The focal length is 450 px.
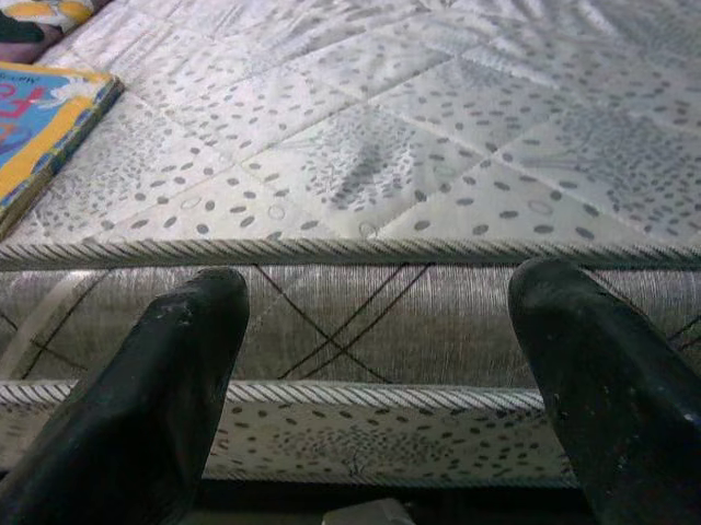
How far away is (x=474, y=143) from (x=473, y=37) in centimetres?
16.7

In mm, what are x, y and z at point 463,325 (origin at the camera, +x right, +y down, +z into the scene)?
(48, 28, 195)

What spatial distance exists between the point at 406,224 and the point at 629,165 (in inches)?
4.96

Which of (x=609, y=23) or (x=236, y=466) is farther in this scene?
(x=609, y=23)

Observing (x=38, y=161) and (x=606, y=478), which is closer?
(x=606, y=478)

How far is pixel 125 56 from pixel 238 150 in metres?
0.221

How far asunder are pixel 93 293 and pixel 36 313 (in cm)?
3.2

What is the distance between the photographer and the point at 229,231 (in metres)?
0.219

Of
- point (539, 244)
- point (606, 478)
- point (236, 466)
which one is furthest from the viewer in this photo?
point (236, 466)

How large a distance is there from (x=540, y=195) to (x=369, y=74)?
17.2 cm

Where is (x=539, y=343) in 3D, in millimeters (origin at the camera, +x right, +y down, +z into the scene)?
(36, 16, 86)

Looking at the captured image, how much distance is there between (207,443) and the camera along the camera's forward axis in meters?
0.079

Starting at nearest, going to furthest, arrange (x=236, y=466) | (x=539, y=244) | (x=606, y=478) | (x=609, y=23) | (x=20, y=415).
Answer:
(x=606, y=478) → (x=539, y=244) → (x=20, y=415) → (x=236, y=466) → (x=609, y=23)

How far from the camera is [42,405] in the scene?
0.237 m

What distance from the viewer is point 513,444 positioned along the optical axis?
0.256 metres

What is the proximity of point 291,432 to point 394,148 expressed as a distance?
0.174 meters

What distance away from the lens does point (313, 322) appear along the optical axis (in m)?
0.202

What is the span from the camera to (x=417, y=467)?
0.293 meters

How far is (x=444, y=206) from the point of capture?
220mm

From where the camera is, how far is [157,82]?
0.352m

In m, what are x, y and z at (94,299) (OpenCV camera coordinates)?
(-0.121, 0.017, 0.209)

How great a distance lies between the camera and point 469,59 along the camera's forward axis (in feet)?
1.109

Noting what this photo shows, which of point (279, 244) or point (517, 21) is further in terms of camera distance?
point (517, 21)
